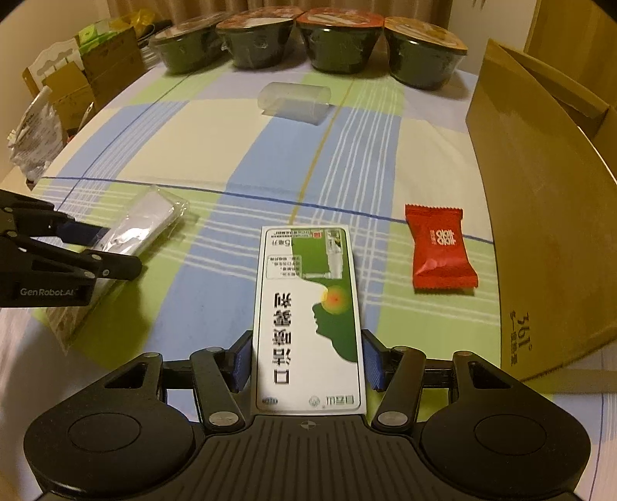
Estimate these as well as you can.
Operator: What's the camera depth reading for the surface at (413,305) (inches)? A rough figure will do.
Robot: 7
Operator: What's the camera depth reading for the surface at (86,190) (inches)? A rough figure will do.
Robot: 10
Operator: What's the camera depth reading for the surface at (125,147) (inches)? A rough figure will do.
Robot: 11
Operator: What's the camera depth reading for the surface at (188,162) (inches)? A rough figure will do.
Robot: 10
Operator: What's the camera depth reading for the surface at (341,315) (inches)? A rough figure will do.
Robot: 5
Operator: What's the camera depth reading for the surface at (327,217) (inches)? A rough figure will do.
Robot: 8
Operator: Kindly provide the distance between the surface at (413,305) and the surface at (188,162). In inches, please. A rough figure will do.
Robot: 10
